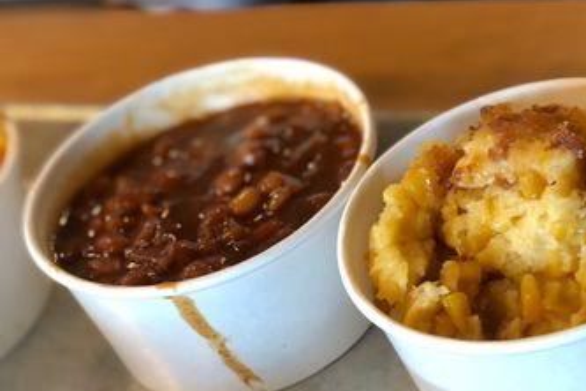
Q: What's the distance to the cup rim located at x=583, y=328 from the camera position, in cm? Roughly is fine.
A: Roughly 42 centimeters from the viewpoint.
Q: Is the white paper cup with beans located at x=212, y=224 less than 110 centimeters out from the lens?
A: Yes.
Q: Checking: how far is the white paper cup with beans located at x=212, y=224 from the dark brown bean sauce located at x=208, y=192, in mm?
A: Around 20 millimeters.
